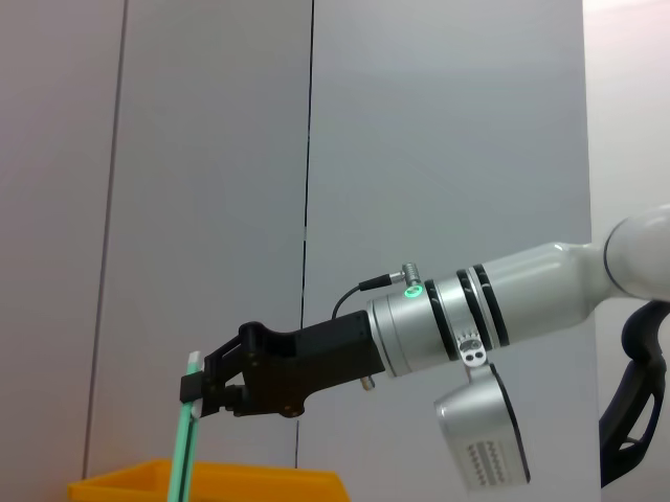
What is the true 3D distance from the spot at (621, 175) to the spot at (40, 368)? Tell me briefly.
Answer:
approx 2.361 meters
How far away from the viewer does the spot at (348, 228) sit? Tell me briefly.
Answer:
About 0.957 meters.
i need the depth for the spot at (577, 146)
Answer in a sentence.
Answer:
That's 0.891 meters.
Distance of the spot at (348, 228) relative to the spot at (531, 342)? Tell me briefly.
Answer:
Somewhere around 0.305 meters.
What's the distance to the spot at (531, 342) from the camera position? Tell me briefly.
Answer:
Estimated at 0.862 meters.
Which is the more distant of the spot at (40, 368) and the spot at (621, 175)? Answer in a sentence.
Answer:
The spot at (621, 175) sits farther back.
